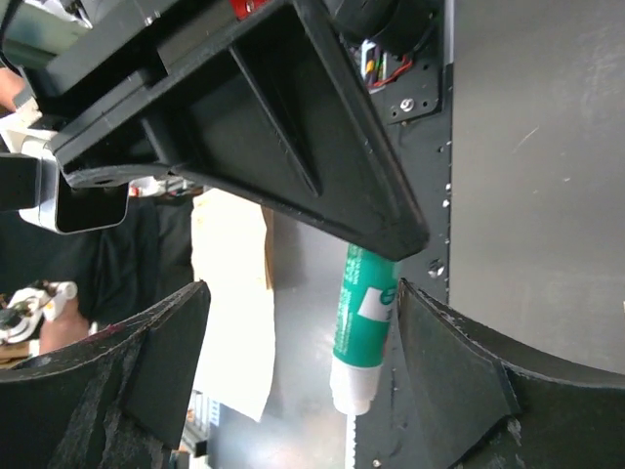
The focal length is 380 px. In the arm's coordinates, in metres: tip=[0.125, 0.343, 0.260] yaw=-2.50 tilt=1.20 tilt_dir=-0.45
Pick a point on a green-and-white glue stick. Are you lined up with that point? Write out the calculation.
Green-and-white glue stick: pixel (369, 277)
Spot straight below the gripper: (538, 283)
Gap right in the image ≈ 0.031 m (measured parallel to the ground, though from here the point appears left of the landing spot)
Gap up in the image ≈ 0.004 m
Image right, in the arm's axes = (cos(yaw), sin(yaw)) = (cos(-2.50), sin(-2.50)) = (-0.801, -0.598)
Image up, in the arm's axes = (-sin(yaw), cos(yaw)) = (0.598, -0.801)
Move = gap right × image right + gap up × image up = 0.031 × (-0.801, -0.598) + 0.004 × (0.598, -0.801) = (-0.022, -0.022) m
Goal = tip + move = (0.125, 0.343) + (-0.022, -0.022) = (0.103, 0.321) m
Distance to move = √((-0.022)² + (-0.022)²) = 0.031 m
Lined up (within 0.02 m)? 0.031 ≥ 0.02, so no
